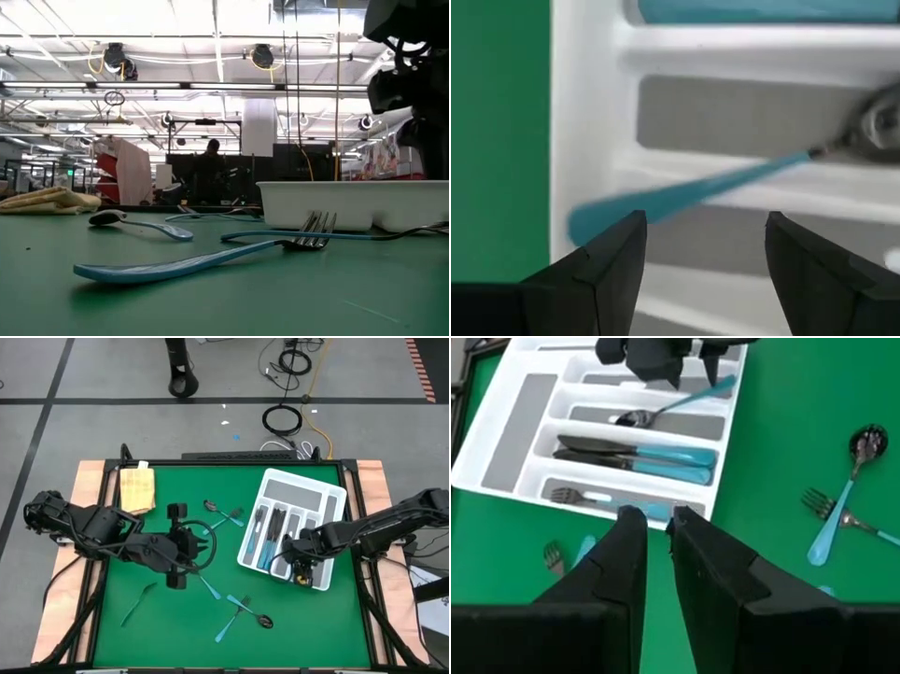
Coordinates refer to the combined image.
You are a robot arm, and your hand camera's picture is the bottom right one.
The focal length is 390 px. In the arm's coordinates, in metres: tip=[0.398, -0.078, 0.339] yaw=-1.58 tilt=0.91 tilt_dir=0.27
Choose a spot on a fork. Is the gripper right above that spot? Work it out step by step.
Fork: pixel (578, 498)
Going straight down, the gripper lands at: (747, 639)
Gap right in the picture ~ -0.185 m
Gap up in the picture ~ 0.172 m
Picture right, in the arm's axes = (cos(yaw), sin(yaw)) = (cos(-1.58), sin(-1.58)) = (-0.009, -1.000)
Picture up, in the arm's axes = (-sin(yaw), cos(yaw)) = (1.000, -0.009)
Move = gap right * picture right + gap up * picture up = -0.185 * (-0.009, -1.000) + 0.172 * (1.000, -0.009) = (0.174, 0.183) m
Target = tip + move = (0.398, -0.078) + (0.174, 0.183) = (0.572, 0.105) m
Distance to move = sqrt(0.174**2 + 0.183**2) = 0.253 m
Lined up (within 0.02 m)? 0.253 >= 0.02, so no
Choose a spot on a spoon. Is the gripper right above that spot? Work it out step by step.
Spoon: pixel (847, 482)
Going straight down, the gripper lands at: (747, 639)
Gap right in the picture ~ 0.126 m
Gap up in the picture ~ 0.146 m
Picture right, in the arm's axes = (cos(yaw), sin(yaw)) = (cos(-1.58), sin(-1.58)) = (-0.009, -1.000)
Picture up, in the arm's axes = (-sin(yaw), cos(yaw)) = (1.000, -0.009)
Move = gap right * picture right + gap up * picture up = 0.126 * (-0.009, -1.000) + 0.146 * (1.000, -0.009) = (0.145, -0.127) m
Target = tip + move = (0.398, -0.078) + (0.145, -0.127) = (0.543, -0.205) m
Distance to move = sqrt(0.145**2 + (-0.127)**2) = 0.193 m
Lined up (within 0.02 m)? 0.193 >= 0.02, so no
